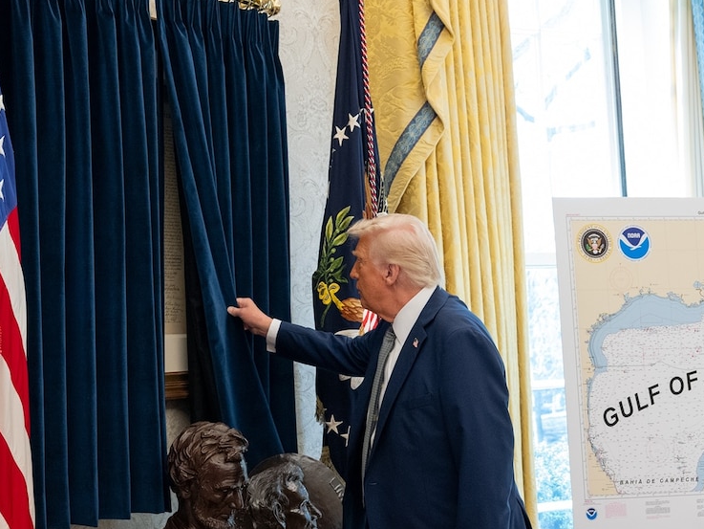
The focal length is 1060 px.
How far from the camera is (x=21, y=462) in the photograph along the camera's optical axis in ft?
6.78

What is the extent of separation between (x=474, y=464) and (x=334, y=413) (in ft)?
2.88

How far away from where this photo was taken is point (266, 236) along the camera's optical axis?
3161 millimetres

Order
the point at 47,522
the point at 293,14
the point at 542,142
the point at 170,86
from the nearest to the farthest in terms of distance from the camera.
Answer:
1. the point at 47,522
2. the point at 170,86
3. the point at 293,14
4. the point at 542,142

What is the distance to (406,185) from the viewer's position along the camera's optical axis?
3.59 meters

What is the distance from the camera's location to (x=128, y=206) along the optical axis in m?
2.74

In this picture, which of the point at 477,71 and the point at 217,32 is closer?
the point at 217,32

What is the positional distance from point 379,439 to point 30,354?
33.6 inches

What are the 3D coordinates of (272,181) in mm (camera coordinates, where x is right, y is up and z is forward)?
(-241, 251, 3199)

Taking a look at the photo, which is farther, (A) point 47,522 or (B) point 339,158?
(B) point 339,158

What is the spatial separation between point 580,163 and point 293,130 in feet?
4.81

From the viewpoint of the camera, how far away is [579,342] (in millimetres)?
3012

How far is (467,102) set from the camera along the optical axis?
3.76 metres

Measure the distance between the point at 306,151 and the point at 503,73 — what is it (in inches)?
33.5

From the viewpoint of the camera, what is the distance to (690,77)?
14.5 feet

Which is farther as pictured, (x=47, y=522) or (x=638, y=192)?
(x=638, y=192)

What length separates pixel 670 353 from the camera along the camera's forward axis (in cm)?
304

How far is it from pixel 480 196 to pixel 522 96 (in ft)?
2.56

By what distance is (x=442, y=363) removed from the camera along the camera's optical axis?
2506mm

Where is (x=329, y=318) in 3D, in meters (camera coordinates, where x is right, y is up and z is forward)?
(-0.07, -0.16, 3.14)

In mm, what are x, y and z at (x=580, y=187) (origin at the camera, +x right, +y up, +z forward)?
(907, 304, 4405)

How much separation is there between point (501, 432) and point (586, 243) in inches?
32.0

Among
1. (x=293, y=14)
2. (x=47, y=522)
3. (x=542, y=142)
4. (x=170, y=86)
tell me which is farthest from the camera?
(x=542, y=142)
